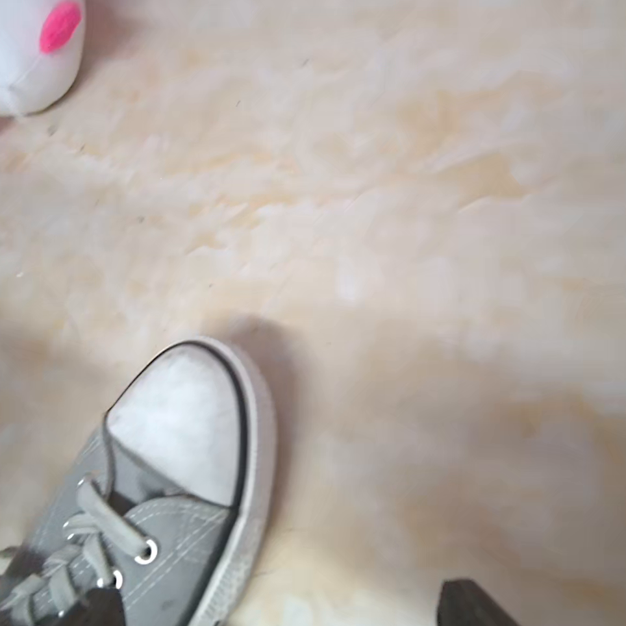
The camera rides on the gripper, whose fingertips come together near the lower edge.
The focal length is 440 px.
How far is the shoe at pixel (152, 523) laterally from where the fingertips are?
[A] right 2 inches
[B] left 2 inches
B
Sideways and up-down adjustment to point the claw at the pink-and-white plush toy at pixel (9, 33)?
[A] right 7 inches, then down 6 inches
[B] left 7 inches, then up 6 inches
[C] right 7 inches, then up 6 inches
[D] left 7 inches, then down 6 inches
B
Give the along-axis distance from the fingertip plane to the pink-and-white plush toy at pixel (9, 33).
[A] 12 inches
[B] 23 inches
A
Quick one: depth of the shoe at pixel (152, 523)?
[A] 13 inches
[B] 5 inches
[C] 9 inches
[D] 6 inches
D
